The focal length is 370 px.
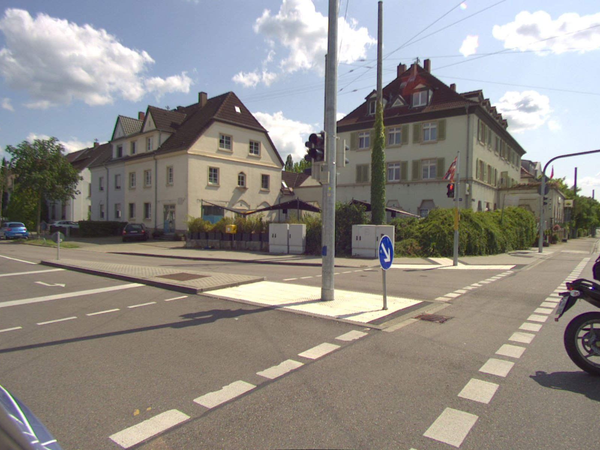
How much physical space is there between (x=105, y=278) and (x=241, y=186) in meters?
24.8

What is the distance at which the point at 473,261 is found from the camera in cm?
1549

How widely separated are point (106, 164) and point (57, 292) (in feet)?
118

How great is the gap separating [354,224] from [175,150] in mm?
18851

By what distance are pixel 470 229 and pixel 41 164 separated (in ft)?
101

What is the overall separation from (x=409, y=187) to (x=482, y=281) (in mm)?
21626

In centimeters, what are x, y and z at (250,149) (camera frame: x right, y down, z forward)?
(-460, -688, 3540)

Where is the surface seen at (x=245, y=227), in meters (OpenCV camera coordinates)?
(-3.05, 0.13, 21.33)

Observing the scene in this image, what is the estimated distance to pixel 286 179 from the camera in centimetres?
4070

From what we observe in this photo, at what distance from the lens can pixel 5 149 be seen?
28101mm

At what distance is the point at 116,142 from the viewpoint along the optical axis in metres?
40.0

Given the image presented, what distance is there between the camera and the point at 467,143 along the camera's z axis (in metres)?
27.9

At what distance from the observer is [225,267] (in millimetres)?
13713

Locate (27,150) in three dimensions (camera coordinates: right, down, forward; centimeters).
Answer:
(-1994, -529, 2826)

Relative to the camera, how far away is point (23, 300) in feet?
25.0

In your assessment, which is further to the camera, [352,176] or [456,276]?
[352,176]

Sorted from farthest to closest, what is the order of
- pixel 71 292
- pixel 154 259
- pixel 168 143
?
pixel 168 143
pixel 154 259
pixel 71 292

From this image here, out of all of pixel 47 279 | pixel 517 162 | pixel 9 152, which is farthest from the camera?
pixel 517 162

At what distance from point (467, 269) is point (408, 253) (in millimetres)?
4123

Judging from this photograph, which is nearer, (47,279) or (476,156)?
(47,279)

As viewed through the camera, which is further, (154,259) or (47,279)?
(154,259)

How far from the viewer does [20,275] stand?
11.4 m

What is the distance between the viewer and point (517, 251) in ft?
66.0
